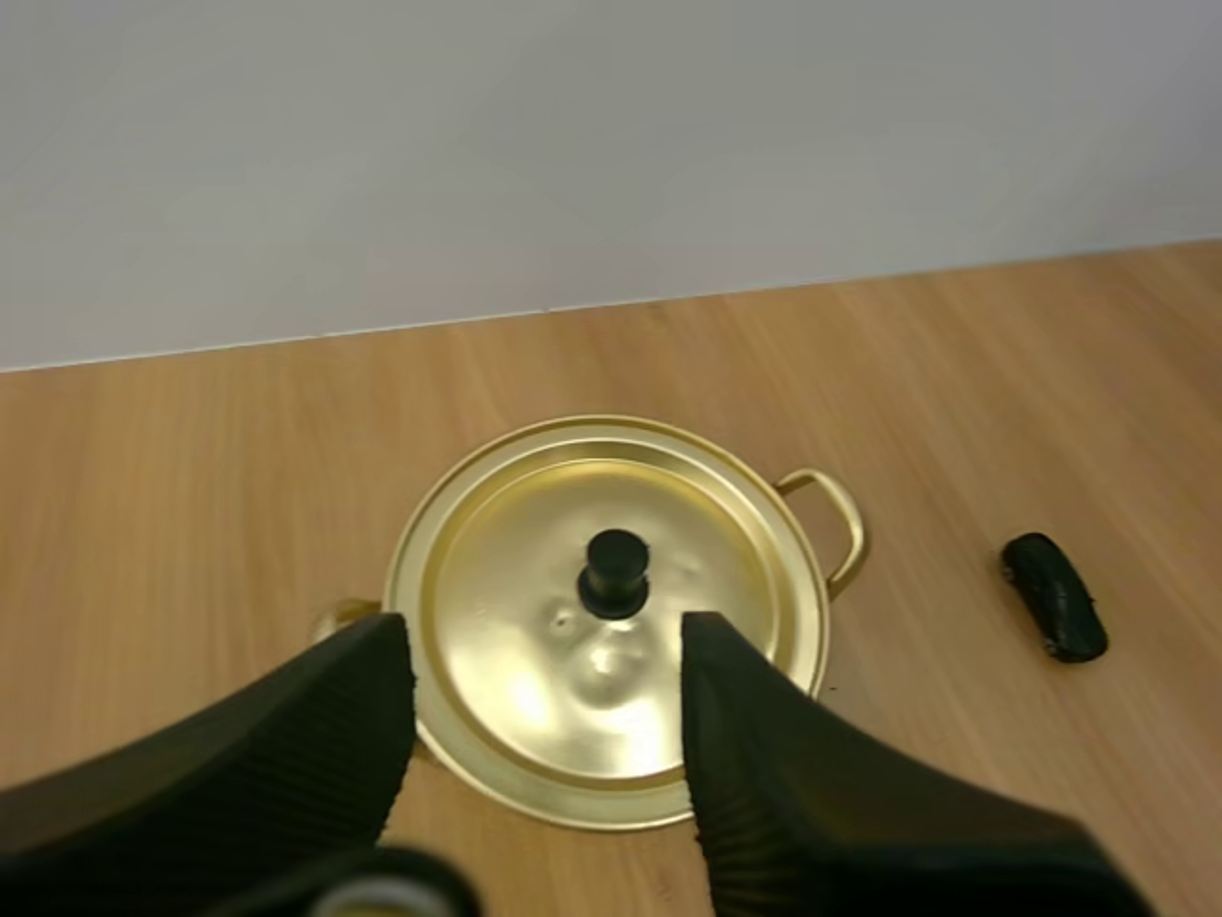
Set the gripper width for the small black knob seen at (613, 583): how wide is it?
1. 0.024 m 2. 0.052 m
1.
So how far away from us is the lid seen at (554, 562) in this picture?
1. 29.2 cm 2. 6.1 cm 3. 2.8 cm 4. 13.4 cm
1.
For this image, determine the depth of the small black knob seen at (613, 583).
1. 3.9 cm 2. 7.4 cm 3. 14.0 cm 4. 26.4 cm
4.
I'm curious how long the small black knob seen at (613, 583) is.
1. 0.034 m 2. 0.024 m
1.
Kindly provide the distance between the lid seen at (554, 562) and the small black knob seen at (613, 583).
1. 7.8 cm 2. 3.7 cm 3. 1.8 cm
2.
